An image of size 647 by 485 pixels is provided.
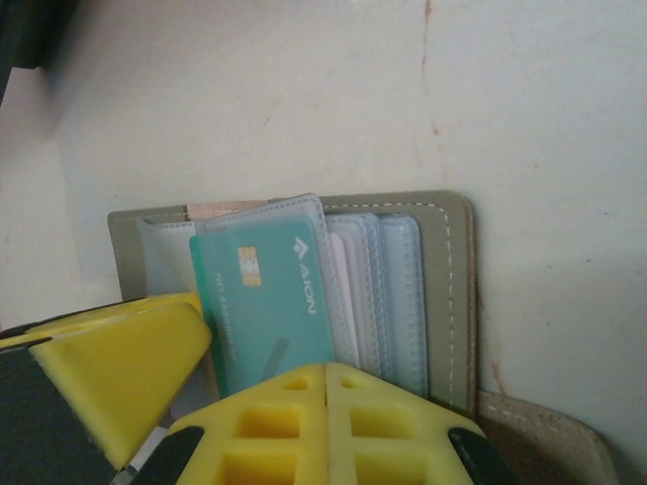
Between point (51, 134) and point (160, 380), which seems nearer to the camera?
point (160, 380)

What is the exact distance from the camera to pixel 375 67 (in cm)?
8.5

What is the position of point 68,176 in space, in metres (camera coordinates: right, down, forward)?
(-0.155, -0.041, 0.241)

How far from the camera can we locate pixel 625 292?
0.062 metres

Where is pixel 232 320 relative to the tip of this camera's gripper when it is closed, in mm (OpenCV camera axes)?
(-28, -11, 23)

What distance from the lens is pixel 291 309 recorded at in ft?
0.319

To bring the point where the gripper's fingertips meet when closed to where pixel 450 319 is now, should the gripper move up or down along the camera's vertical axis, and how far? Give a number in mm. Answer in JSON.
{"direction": "up", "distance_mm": 18}

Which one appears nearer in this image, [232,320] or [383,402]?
[383,402]

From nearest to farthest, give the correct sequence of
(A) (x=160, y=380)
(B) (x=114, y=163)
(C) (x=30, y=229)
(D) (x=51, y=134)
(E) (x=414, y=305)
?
(E) (x=414, y=305) < (A) (x=160, y=380) < (B) (x=114, y=163) < (D) (x=51, y=134) < (C) (x=30, y=229)

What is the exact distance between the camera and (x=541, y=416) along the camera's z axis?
72 millimetres

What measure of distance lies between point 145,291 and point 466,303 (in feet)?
0.454

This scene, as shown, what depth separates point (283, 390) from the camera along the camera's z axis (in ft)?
0.253

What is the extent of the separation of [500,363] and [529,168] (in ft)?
0.122

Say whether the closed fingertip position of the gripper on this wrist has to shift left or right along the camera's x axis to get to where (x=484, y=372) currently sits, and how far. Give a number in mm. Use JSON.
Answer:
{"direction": "right", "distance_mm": 31}

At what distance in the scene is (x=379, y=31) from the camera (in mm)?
83

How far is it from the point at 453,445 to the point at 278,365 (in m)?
0.055

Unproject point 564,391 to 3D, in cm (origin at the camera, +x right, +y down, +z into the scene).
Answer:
(4.3, 2.6, 7.0)

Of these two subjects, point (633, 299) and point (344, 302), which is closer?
point (633, 299)

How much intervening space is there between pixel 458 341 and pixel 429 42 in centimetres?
5.9

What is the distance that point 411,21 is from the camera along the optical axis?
0.257 feet

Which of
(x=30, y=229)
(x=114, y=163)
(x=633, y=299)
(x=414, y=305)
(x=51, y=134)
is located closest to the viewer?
(x=633, y=299)

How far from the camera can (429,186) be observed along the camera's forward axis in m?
0.082

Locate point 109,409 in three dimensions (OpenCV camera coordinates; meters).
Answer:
(-0.051, 0.040, 0.094)

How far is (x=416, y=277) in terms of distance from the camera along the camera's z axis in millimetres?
83

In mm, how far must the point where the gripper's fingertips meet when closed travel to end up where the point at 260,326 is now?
25

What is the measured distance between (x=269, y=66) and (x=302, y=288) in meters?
0.061

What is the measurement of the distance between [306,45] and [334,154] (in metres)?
0.028
